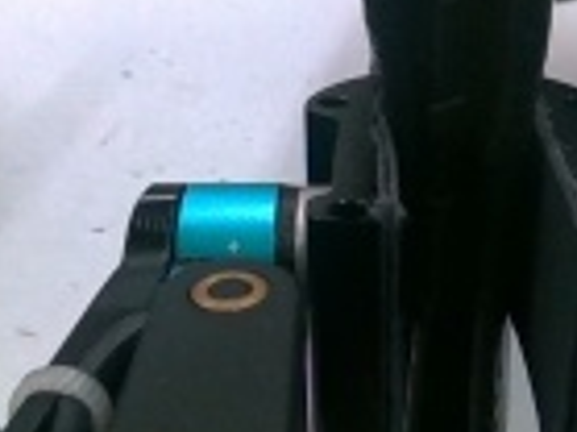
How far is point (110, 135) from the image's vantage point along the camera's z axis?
306 millimetres

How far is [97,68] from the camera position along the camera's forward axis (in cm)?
34.0

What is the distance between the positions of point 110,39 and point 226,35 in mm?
46

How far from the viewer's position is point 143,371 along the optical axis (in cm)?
6.7

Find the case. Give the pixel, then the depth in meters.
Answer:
(466, 2), 0.084 meters

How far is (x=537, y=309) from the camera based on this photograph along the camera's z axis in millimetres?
88

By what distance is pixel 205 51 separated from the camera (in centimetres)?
35.4

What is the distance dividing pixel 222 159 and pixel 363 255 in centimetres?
21.9

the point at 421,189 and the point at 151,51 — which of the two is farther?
the point at 151,51

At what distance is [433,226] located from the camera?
0.091 metres

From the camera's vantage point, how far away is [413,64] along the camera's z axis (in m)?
0.086

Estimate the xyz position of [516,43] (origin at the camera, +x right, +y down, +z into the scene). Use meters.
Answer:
(0.022, -0.017, 0.084)

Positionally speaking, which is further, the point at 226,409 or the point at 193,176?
the point at 193,176

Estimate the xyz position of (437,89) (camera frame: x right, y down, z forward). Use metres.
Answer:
(0.015, -0.012, 0.086)

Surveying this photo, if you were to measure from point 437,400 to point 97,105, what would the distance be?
0.246 m

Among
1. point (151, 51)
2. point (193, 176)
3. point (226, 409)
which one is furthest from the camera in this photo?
point (151, 51)

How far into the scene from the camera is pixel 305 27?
37.6 cm

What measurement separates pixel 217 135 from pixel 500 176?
0.226 metres
